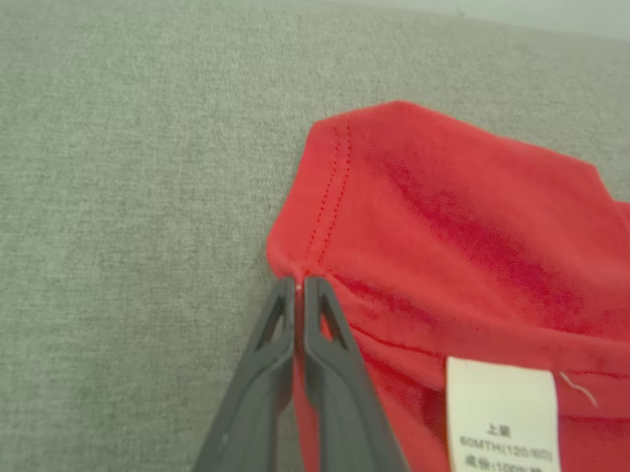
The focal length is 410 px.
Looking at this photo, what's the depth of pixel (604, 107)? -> I'd estimate 20.6cm.
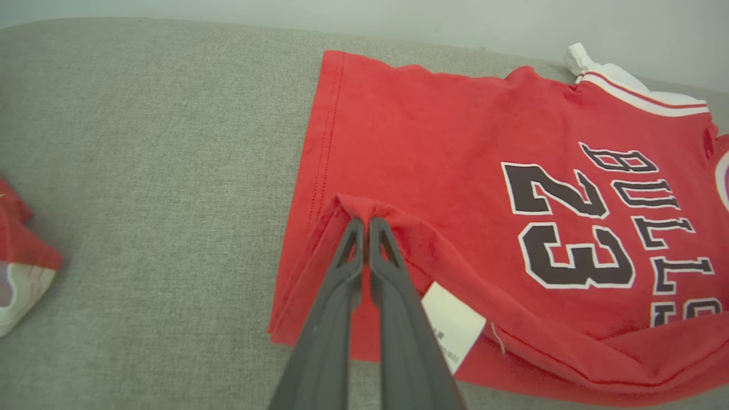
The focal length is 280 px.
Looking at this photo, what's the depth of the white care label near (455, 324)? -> I'd estimate 12.2cm.
